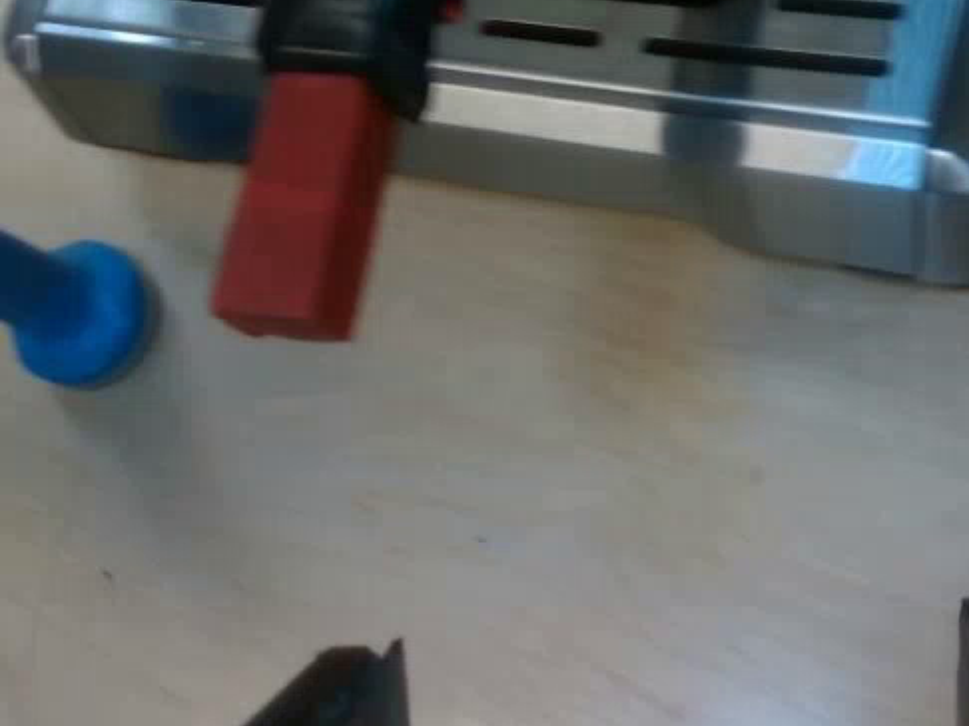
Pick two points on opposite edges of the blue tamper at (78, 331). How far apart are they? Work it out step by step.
Real span ≈ 4.9 cm
Edges: (78, 242), (78, 387)
Span in pixels = 387 − 242 = 145 px
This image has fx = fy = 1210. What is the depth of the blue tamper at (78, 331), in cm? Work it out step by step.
Distance from the camera = focal length × real span ÷ span in pixels = 1210 × 4.9 ÷ 145 = 40.9 cm
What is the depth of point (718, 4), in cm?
32.4
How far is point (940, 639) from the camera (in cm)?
32.3
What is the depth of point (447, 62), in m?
0.343
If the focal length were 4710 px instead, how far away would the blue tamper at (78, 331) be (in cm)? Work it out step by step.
Distance from the camera = focal length × real span ÷ span in pixels = 4710 × 4.9 ÷ 145 = 159.2 cm
